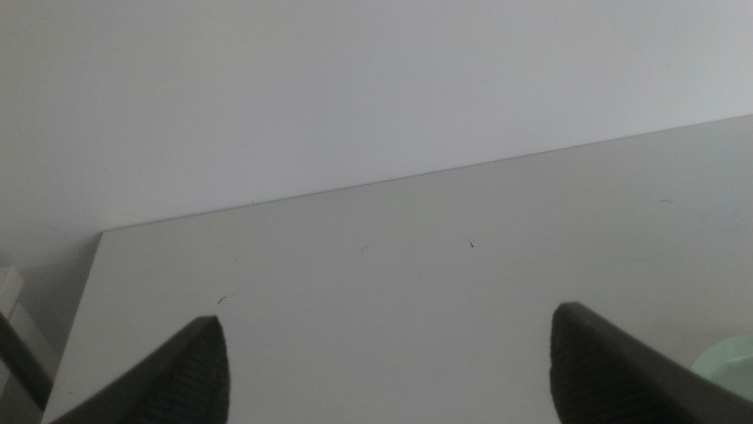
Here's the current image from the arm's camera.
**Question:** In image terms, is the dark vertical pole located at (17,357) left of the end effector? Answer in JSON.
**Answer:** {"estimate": true}

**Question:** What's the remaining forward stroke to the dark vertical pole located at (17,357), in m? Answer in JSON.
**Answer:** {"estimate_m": 0.264}

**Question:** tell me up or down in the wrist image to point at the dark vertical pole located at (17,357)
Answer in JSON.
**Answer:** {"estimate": "down"}

